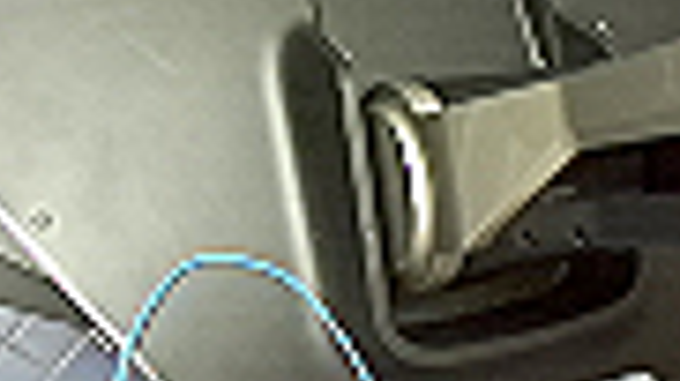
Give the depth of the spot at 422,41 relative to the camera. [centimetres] 49.9
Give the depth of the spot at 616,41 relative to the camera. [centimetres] 52.3
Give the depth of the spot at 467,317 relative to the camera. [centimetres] 46.0
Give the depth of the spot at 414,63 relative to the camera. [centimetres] 49.3
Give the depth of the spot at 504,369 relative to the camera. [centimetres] 44.0
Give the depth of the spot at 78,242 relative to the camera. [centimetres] 37.1
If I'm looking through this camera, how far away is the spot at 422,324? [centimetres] 44.8
